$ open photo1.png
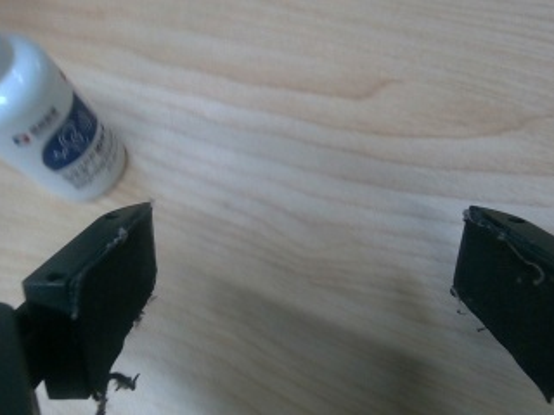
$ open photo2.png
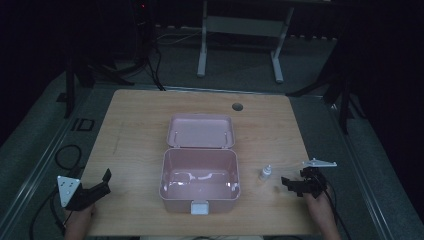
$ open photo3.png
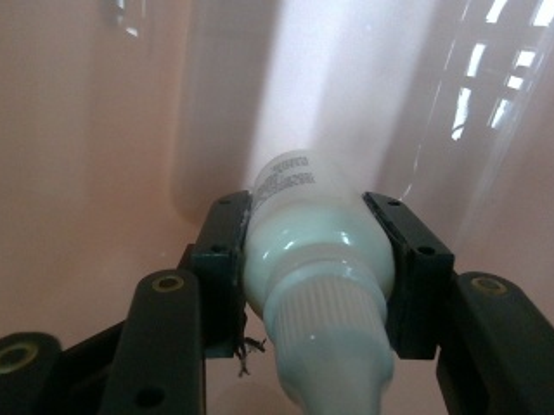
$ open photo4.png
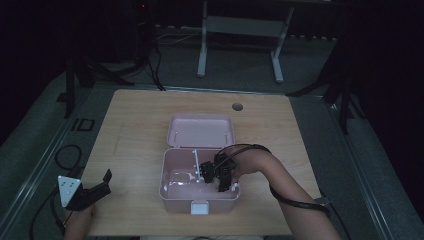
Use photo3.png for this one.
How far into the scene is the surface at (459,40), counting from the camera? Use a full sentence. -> Looking through the camera, the surface at (459,40) is about 14.5 cm away.
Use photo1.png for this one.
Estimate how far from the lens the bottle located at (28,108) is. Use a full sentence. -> The picture puts the bottle located at (28,108) at a depth of 9.4 cm.
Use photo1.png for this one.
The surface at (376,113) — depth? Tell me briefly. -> The surface at (376,113) is at a depth of 14.1 cm.
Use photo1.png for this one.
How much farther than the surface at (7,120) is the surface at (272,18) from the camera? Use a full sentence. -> Subtracting the depth of the surface at (7,120) from that of the surface at (272,18) gives 7.0 cm.
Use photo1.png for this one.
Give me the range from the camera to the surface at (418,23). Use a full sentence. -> The surface at (418,23) lies at roughly 15.6 cm from the camera.
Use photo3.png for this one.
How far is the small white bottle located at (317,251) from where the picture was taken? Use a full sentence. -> The camera sees the small white bottle located at (317,251) at a depth of 7.3 cm.
